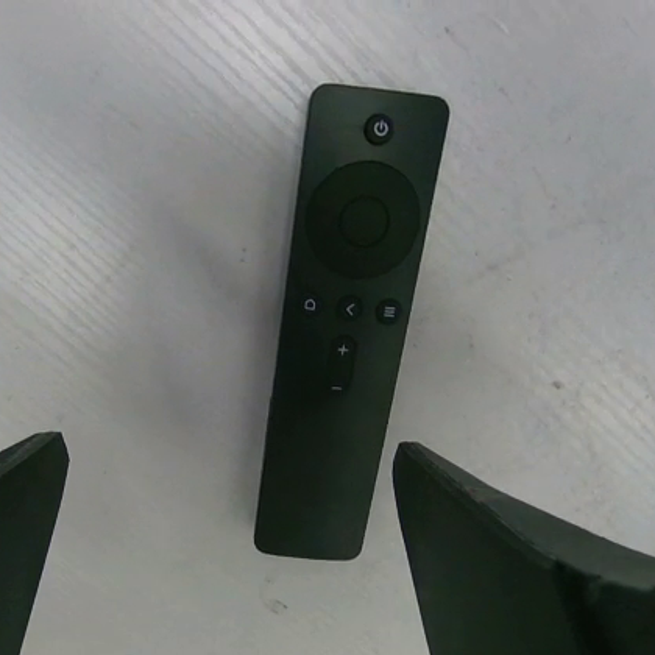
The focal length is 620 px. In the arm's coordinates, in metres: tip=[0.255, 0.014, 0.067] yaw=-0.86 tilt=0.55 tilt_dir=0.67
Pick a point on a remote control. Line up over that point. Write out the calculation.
Remote control: pixel (373, 141)
Where the gripper would land: (231, 375)
Gap right in the picture: about 0.039 m
Gap up in the picture: about 0.072 m
Picture right, in the arm's axes = (cos(yaw), sin(yaw)) = (cos(-0.86), sin(-0.86)) = (0.652, -0.758)
Picture up, in the arm's axes = (-sin(yaw), cos(yaw)) = (0.758, 0.652)
Move = gap right * picture right + gap up * picture up = 0.039 * (0.652, -0.758) + 0.072 * (0.758, 0.652) = (0.080, 0.017) m
Target = tip + move = (0.255, 0.014) + (0.080, 0.017) = (0.335, 0.031) m
Length of the move = sqrt(0.080^2 + 0.017^2) = 0.082 m
Lined up before moving (within 0.02 m)? 0.082 >= 0.02, so no
